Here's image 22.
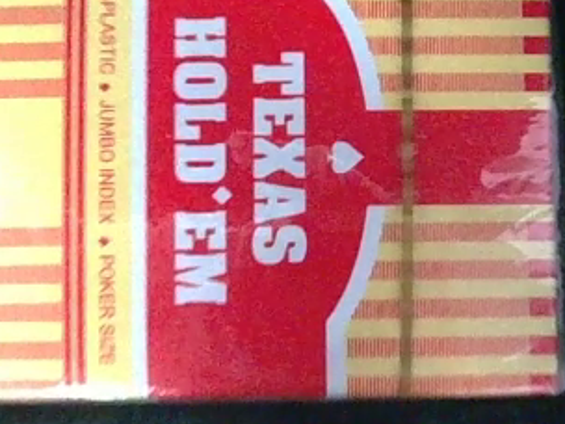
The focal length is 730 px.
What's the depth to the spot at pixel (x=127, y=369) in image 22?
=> 9.8cm
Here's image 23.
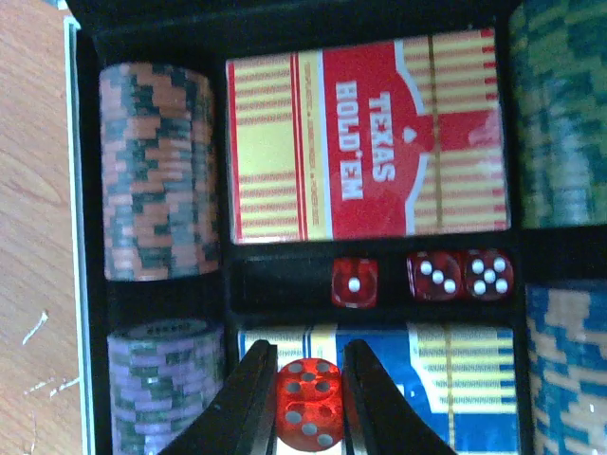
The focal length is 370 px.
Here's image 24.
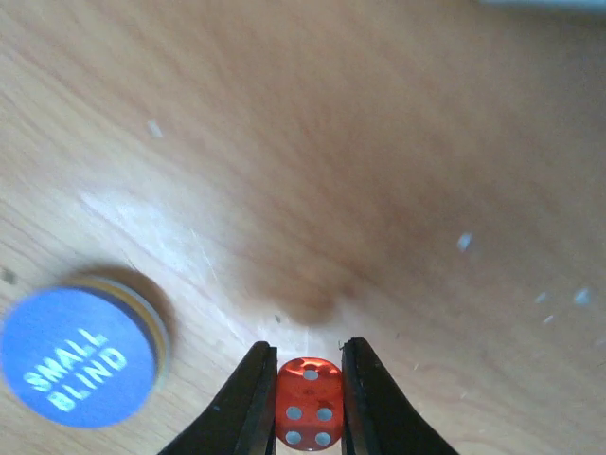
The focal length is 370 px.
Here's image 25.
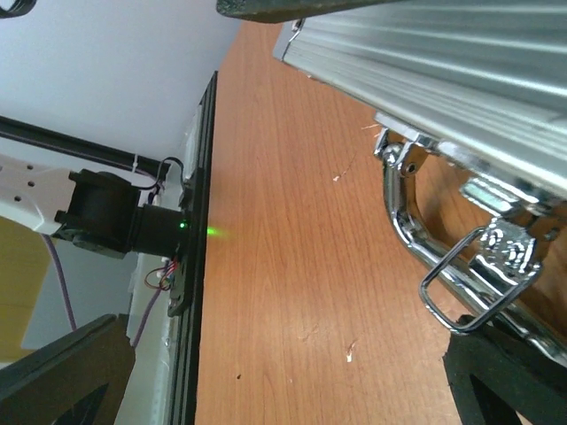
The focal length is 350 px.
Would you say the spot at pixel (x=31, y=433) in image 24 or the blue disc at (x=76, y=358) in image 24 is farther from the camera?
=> The spot at pixel (x=31, y=433) in image 24
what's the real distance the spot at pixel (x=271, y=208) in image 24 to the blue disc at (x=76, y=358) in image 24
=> 7.2cm
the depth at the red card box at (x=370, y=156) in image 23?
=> 12.3cm
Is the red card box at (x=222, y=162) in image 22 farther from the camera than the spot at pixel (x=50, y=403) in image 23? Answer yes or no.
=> No
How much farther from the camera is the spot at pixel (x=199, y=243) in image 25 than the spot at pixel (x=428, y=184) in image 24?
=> 29.9cm
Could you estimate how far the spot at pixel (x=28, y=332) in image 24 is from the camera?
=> 10.6cm
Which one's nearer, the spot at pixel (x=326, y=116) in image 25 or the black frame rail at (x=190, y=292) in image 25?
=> The spot at pixel (x=326, y=116) in image 25
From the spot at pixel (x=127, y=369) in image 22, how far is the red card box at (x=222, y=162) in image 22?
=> 3.1cm
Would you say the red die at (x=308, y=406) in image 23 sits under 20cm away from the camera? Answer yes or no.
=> Yes
